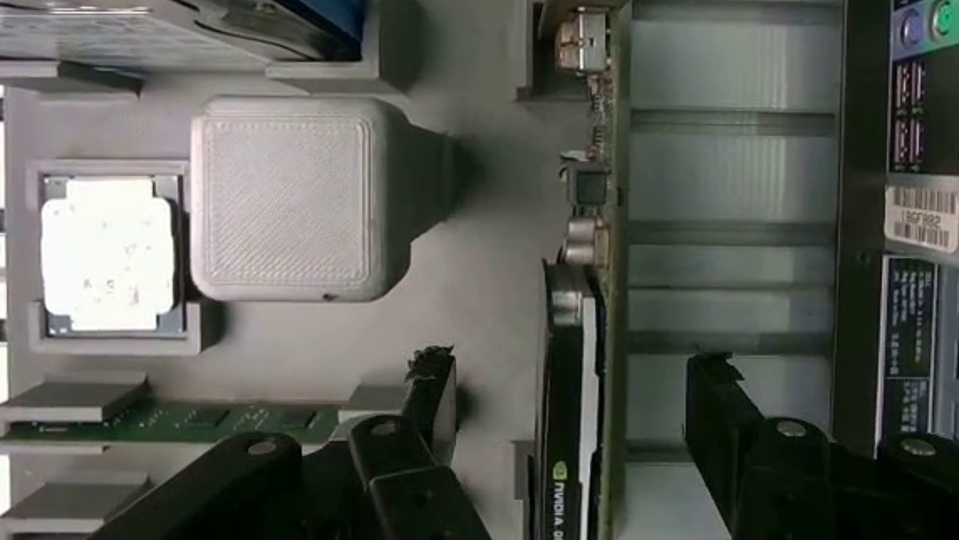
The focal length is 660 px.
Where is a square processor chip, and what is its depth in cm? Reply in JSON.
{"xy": [109, 250], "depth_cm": 21.4}
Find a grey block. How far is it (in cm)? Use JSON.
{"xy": [304, 200], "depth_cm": 8.9}
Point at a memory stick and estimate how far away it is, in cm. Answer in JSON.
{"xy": [185, 421], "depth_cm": 21.4}
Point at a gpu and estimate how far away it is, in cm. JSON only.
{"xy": [607, 265], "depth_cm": 15.2}
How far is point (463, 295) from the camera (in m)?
0.232
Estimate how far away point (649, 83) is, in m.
0.234
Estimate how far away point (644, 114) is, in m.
0.235
